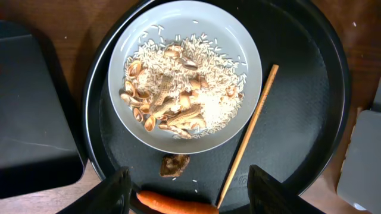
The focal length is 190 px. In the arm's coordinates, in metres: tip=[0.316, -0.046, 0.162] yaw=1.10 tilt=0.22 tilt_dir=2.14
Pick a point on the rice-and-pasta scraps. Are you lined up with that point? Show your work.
Rice-and-pasta scraps: at (178, 95)
Going straight down, the gripper lands at: (176, 104)
Offset right in the image ≈ 0.002 m
Offset up in the image ≈ 0.011 m
Image right, in the arm's axes = (cos(yaw), sin(yaw)) = (cos(1.10), sin(1.10)) = (0.454, 0.891)
Image up, in the arm's axes = (-sin(yaw), cos(yaw)) = (-0.891, 0.454)
Move = offset right × image right + offset up × image up = 0.002 × (0.454, 0.891) + 0.011 × (-0.891, 0.454) = (-0.009, 0.007) m
Goal = tip + move = (0.316, -0.046) + (-0.009, 0.007) = (0.307, -0.039) m
Distance to move = √((-0.009)² + 0.007²) = 0.011 m
Lined up (within 0.02 m)? 0.011 < 0.02, so yes
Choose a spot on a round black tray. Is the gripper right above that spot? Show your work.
Round black tray: at (297, 89)
Going straight down, the gripper lands at: (176, 104)
Offset right in the image ≈ 0.174 m
Offset up in the image ≈ 0.012 m
Image right, in the arm's axes = (cos(yaw), sin(yaw)) = (cos(1.10), sin(1.10)) = (0.454, 0.891)
Image up, in the arm's axes = (-sin(yaw), cos(yaw)) = (-0.891, 0.454)
Move = offset right × image right + offset up × image up = 0.174 × (0.454, 0.891) + 0.012 × (-0.891, 0.454) = (0.068, 0.160) m
Goal = tip + move = (0.316, -0.046) + (0.068, 0.160) = (0.384, 0.114) m
Distance to move = √(0.068² + 0.160²) = 0.174 m
Lined up (within 0.02 m)? 0.174 ≥ 0.02, so no
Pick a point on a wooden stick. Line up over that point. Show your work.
Wooden stick: at (250, 131)
Going straight down, the gripper lands at: (176, 104)
Offset right in the image ≈ 0.106 m
Offset up in the image ≈ -0.047 m
Image right, in the arm's axes = (cos(yaw), sin(yaw)) = (cos(1.10), sin(1.10)) = (0.454, 0.891)
Image up, in the arm's axes = (-sin(yaw), cos(yaw)) = (-0.891, 0.454)
Move = offset right × image right + offset up × image up = 0.106 × (0.454, 0.891) + (-0.047) × (-0.891, 0.454) = (0.090, 0.073) m
Goal = tip + move = (0.316, -0.046) + (0.090, 0.073) = (0.406, 0.027) m
Distance to move = √(0.090² + 0.073²) = 0.116 m
Lined up to begin with (within 0.02 m)? 0.116 ≥ 0.02, so no
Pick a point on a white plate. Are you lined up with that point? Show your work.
White plate: at (241, 47)
Going straight down, the gripper lands at: (176, 104)
Offset right in the image ≈ 0.081 m
Offset up in the image ≈ 0.067 m
Image right, in the arm's axes = (cos(yaw), sin(yaw)) = (cos(1.10), sin(1.10)) = (0.454, 0.891)
Image up, in the arm's axes = (-sin(yaw), cos(yaw)) = (-0.891, 0.454)
Move = offset right × image right + offset up × image up = 0.081 × (0.454, 0.891) + 0.067 × (-0.891, 0.454) = (-0.023, 0.103) m
Goal = tip + move = (0.316, -0.046) + (-0.023, 0.103) = (0.293, 0.057) m
Distance to move = √((-0.023)² + 0.103²) = 0.106 m
Lined up (within 0.02 m)? 0.106 ≥ 0.02, so no
